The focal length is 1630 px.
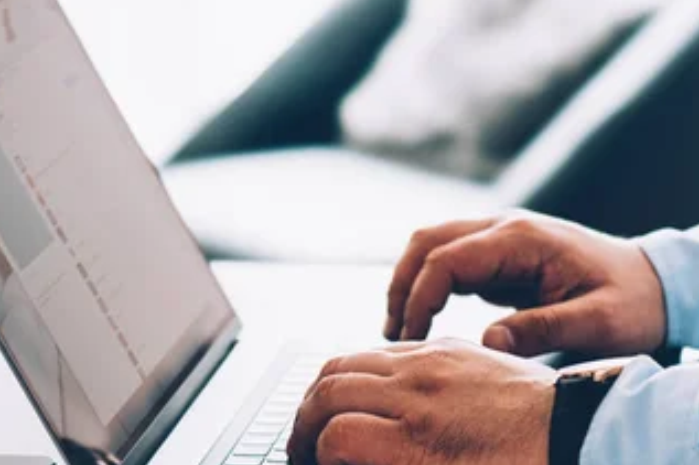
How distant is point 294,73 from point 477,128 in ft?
1.14

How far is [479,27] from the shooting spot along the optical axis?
2.61 m

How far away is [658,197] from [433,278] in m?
1.16

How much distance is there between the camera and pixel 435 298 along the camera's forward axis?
1099 millimetres

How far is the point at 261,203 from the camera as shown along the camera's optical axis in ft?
7.94

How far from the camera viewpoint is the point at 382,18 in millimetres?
2783

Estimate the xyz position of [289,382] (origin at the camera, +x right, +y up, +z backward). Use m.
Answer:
(-0.04, -0.10, -1.06)

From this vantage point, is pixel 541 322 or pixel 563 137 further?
pixel 563 137

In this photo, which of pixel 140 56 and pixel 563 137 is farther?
pixel 140 56

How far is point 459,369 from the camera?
889mm

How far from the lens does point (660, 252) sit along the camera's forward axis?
114cm

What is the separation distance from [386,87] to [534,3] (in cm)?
28

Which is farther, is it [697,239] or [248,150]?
[248,150]

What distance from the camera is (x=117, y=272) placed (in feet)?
3.37

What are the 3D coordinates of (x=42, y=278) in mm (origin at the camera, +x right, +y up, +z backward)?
(-173, -26, -931)

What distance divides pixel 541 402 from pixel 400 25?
6.50ft

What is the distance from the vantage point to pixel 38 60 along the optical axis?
3.43 feet

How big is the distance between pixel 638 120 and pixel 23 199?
1.42 m

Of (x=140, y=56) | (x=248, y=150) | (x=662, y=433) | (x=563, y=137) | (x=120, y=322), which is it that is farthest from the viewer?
(x=140, y=56)

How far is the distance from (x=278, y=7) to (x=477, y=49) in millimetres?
1259

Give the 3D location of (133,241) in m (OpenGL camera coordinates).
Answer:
(-0.14, -0.01, -1.07)

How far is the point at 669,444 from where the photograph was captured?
0.81m

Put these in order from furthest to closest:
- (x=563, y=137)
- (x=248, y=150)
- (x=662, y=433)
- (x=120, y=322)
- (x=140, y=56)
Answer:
(x=140, y=56) > (x=248, y=150) > (x=563, y=137) > (x=120, y=322) > (x=662, y=433)
